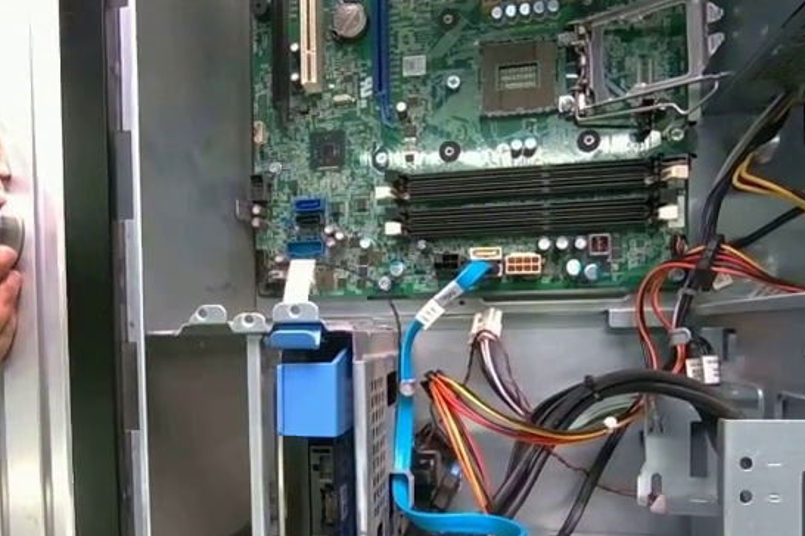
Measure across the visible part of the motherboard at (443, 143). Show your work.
Real span ≈ 24.3 cm
Opposite edges: (254, 143), (687, 143)
Span in the image = 687 - 254 = 433 px
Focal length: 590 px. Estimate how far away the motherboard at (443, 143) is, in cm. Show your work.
Distance = focal length · real span / span in the image = 590 · 24.3 / 433 = 33.1 cm
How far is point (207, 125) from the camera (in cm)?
31.3
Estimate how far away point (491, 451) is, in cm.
34.3
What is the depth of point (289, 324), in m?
0.21
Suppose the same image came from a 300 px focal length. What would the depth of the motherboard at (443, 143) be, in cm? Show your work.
Distance = focal length · real span / span in the image = 300 · 24.3 / 433 = 16.8 cm
